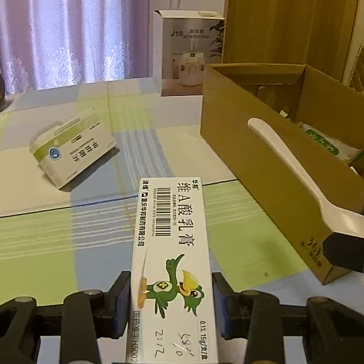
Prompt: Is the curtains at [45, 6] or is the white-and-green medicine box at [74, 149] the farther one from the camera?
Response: It's the curtains.

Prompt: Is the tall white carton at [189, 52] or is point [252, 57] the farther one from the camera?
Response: It's point [252, 57].

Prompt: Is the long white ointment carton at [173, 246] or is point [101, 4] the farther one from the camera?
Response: It's point [101, 4].

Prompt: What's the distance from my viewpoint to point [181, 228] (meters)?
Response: 0.16 m, roughly.

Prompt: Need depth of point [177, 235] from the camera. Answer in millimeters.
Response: 157 mm from the camera.

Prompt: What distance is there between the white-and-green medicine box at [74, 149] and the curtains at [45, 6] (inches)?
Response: 49 in or so.

